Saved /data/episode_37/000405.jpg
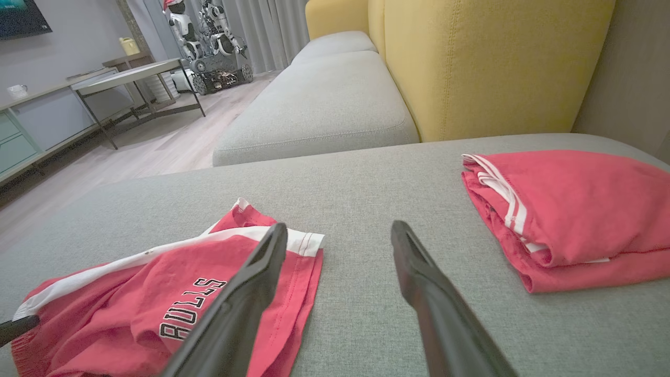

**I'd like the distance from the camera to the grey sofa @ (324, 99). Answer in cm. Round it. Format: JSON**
{"value_cm": 76}

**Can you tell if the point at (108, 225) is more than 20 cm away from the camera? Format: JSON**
{"value": true}

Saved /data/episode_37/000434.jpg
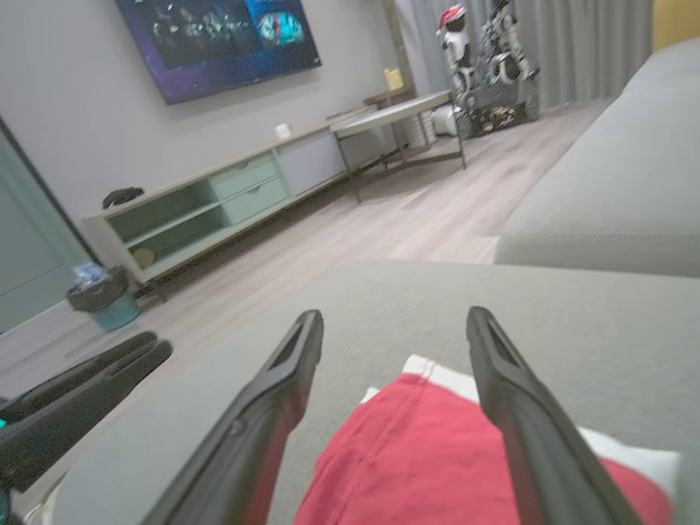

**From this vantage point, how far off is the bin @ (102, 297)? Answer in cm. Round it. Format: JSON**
{"value_cm": 182}

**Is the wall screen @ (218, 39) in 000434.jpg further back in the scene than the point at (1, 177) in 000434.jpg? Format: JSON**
{"value": true}

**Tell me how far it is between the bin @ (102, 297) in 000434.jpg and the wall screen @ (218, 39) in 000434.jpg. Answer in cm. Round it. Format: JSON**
{"value_cm": 168}

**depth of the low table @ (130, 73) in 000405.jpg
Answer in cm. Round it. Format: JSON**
{"value_cm": 184}

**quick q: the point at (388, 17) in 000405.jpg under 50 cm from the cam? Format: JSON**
{"value": false}

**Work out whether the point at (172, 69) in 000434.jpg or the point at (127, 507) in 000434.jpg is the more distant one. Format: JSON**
{"value": "point at (172, 69) in 000434.jpg"}

